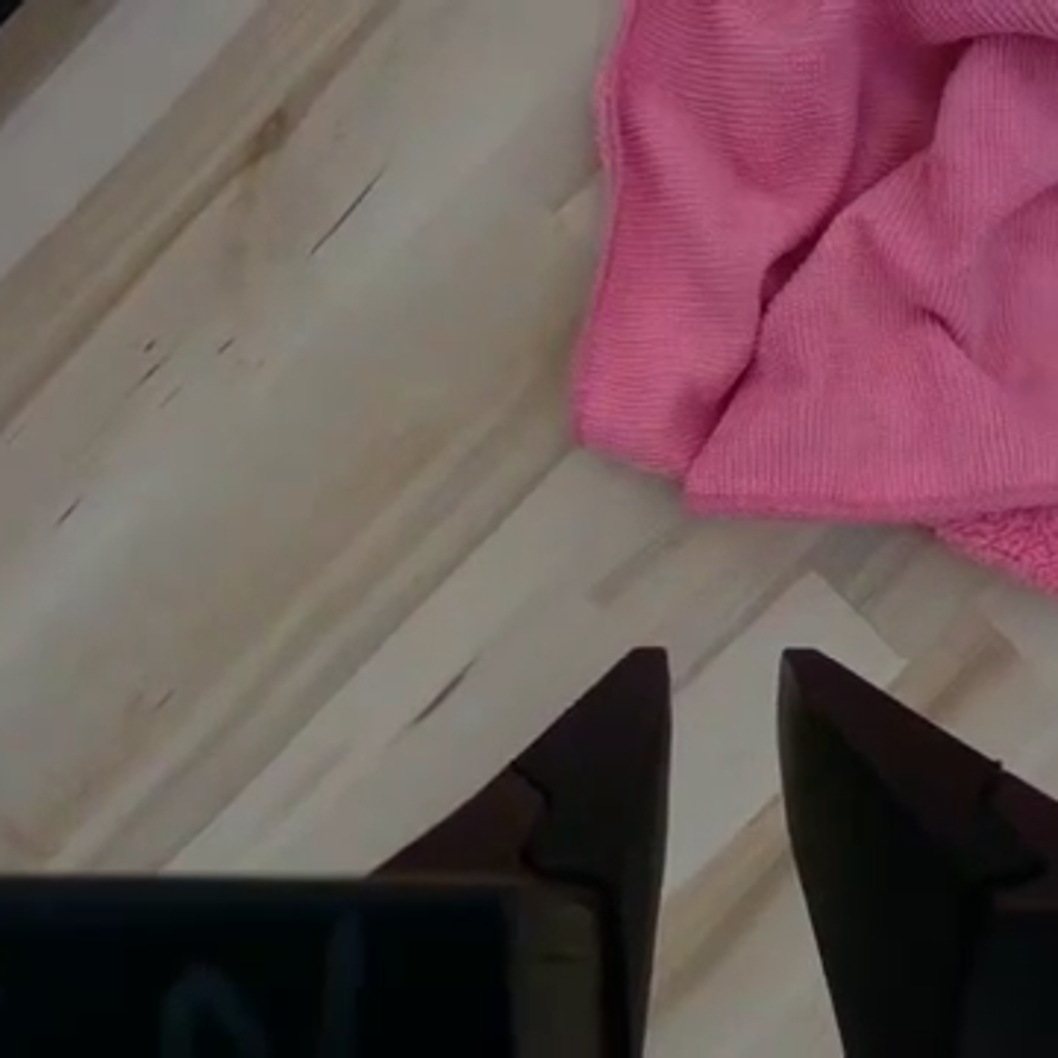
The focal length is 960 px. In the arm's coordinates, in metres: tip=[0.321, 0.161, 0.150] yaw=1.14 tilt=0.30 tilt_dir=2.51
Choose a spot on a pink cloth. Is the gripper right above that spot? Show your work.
Pink cloth: pixel (965, 265)
Spot straight below the gripper: (649, 575)
Offset right in the picture ≈ 0.076 m
Offset up in the picture ≈ 0.079 m
Picture right, in the arm's axes = (cos(yaw), sin(yaw)) = (cos(1.14), sin(1.14)) = (0.418, 0.909)
Picture up, in the arm's axes = (-sin(yaw), cos(yaw)) = (-0.909, 0.418)
Move = offset right × picture right + offset up × picture up = 0.076 × (0.418, 0.909) + 0.079 × (-0.909, 0.418) = (-0.040, 0.102) m
New position = tip + move = (0.321, 0.161) + (-0.040, 0.102) = (0.281, 0.263) m
Length of the move = √((-0.040)² + 0.102²) = 0.110 m
Lined up (within 0.02 m)? 0.110 ≥ 0.02, so no
